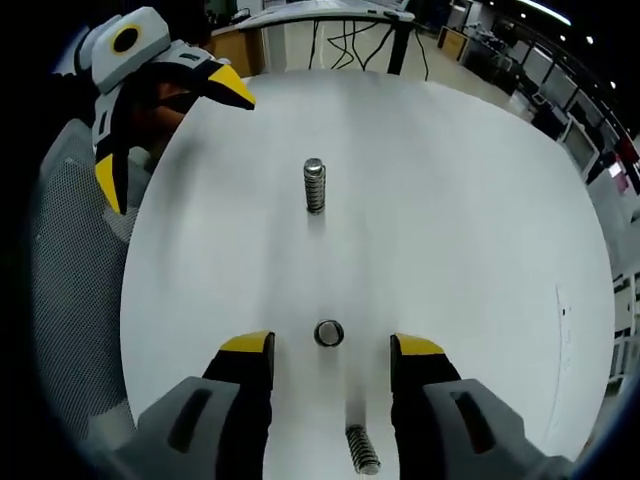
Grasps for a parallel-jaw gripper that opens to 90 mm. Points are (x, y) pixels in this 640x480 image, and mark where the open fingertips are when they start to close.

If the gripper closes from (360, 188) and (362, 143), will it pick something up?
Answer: No

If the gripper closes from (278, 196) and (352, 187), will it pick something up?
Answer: Yes

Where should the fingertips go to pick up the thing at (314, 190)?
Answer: [[291, 182], [338, 200]]

